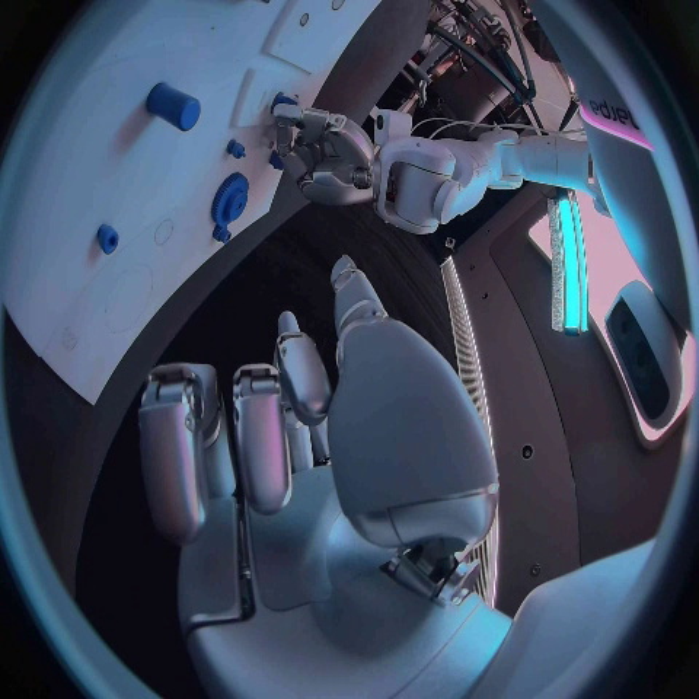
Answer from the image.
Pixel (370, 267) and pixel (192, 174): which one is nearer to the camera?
Pixel (192, 174).
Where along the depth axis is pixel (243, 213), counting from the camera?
0.27m.
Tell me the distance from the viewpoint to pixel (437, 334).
1.69m.
